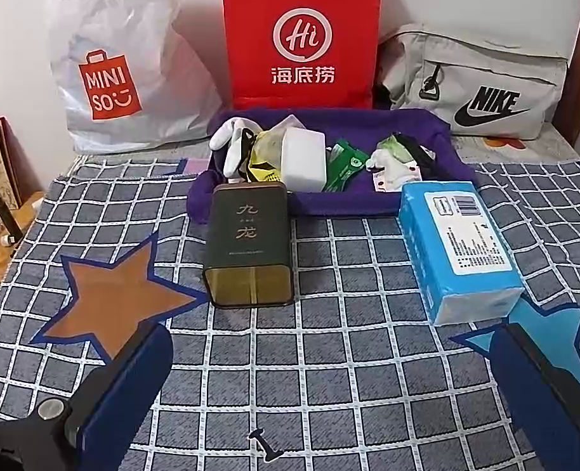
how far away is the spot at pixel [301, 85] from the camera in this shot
56.8 cm
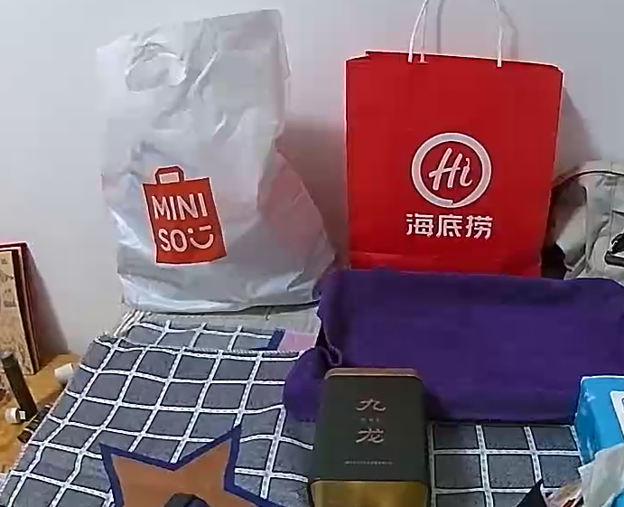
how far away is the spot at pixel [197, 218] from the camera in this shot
55.4 cm
